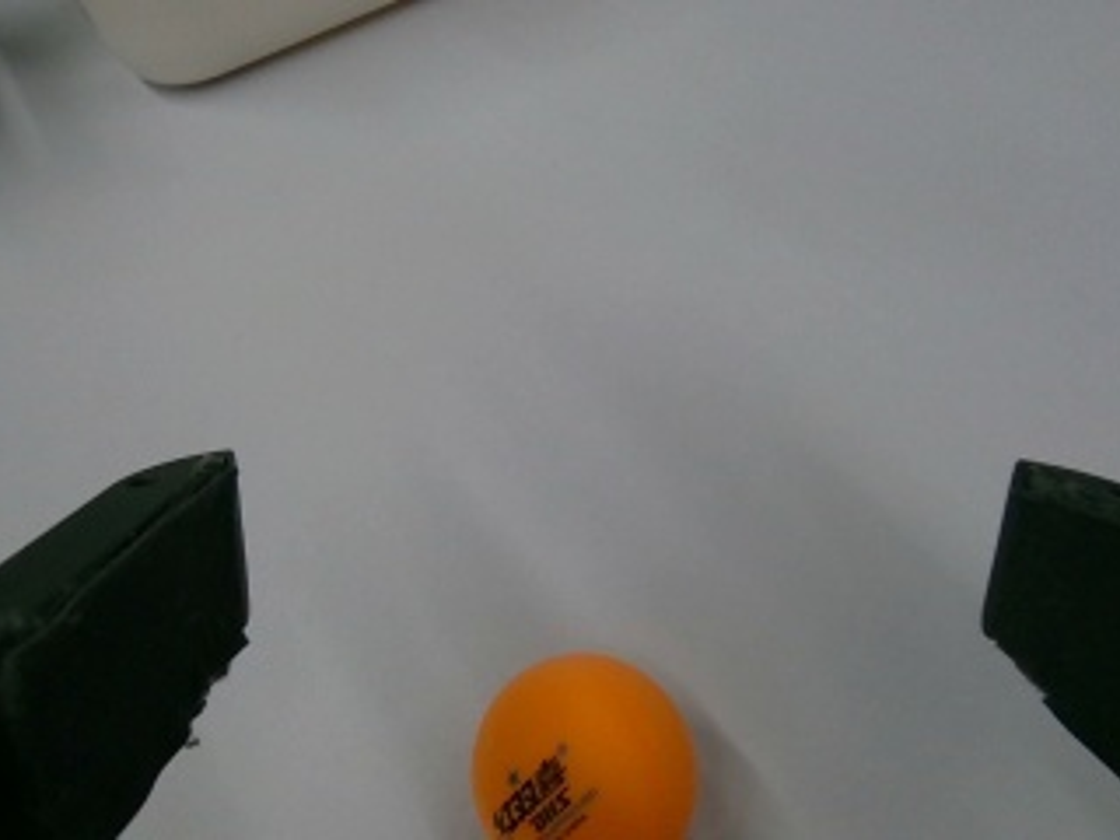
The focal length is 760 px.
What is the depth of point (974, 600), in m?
0.17
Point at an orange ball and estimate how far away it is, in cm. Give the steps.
Pixel: (582, 754)
Edges: (477, 747), (691, 747)
Size in pixels = 691 − 477 = 214 px
Physical size ≈ 3.7 cm
Depth = focal length × physical size / size in pixels = 760 × 3.7 / 214 = 13.1 cm
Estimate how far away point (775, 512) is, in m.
0.19
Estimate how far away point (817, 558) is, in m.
0.18
